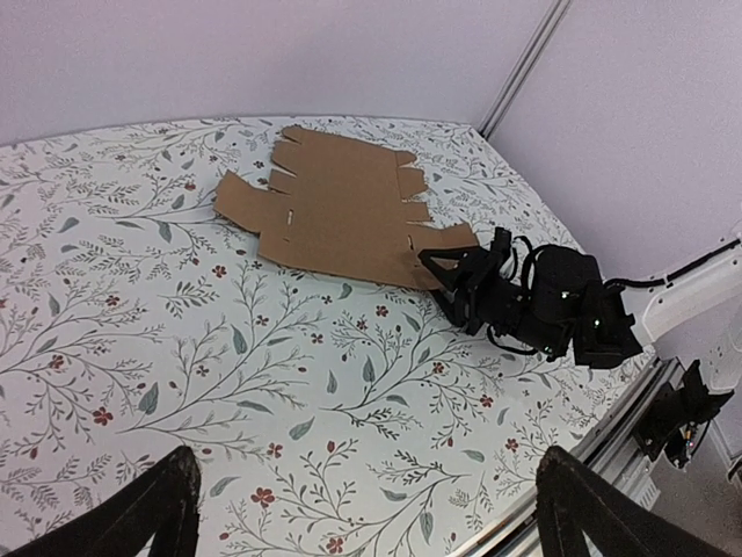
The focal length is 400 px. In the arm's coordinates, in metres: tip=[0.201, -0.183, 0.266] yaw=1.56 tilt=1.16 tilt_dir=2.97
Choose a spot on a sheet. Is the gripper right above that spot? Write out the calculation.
Sheet: pixel (351, 426)
Going straight down, the gripper lands at: (257, 520)
Offset right in the picture ≈ 0.084 m
Offset up in the picture ≈ 0.103 m
Picture right, in the arm's axes = (cos(yaw), sin(yaw)) = (cos(1.56), sin(1.56)) = (0.011, 1.000)
Picture up, in the arm's axes = (-sin(yaw), cos(yaw)) = (-1.000, 0.011)
Move = offset right · picture right + offset up · picture up = 0.084 · (0.011, 1.000) + 0.103 · (-1.000, 0.011) = (-0.102, 0.085) m
Target = tip + move = (0.201, -0.183) + (-0.102, 0.085) = (0.099, -0.098) m
Distance to move = √((-0.102)² + 0.085²) = 0.133 m
Lined up (within 0.02 m)? 0.133 ≥ 0.02, so no
